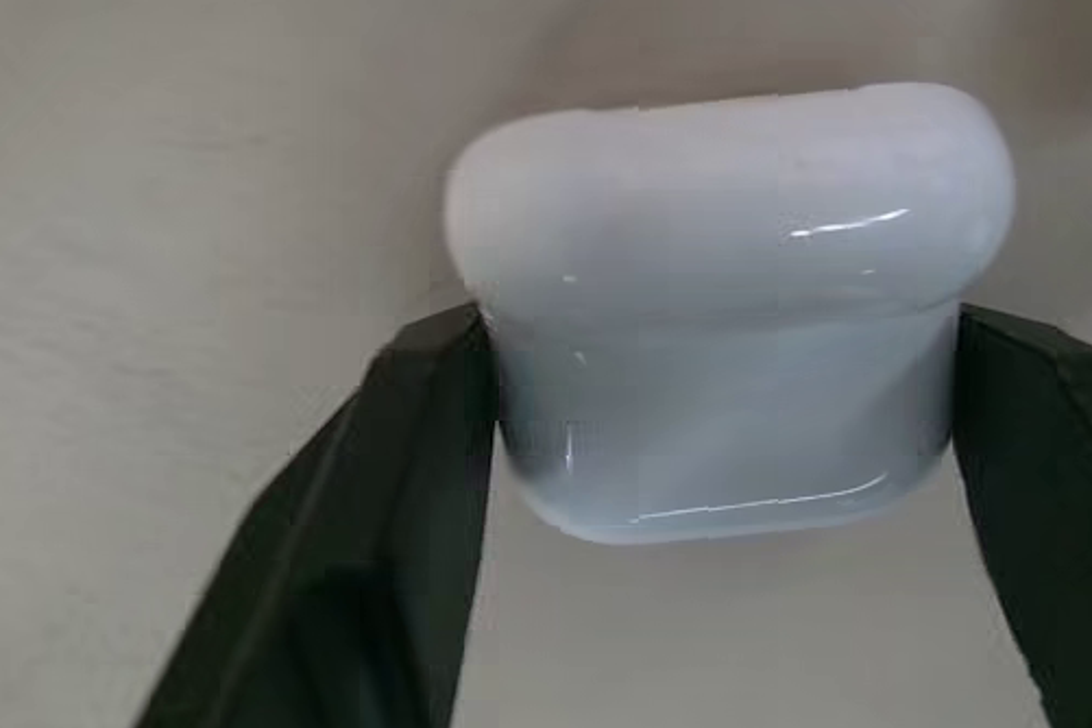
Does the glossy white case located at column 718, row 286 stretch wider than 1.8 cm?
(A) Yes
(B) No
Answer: A
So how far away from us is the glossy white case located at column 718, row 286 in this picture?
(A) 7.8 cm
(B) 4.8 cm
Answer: A
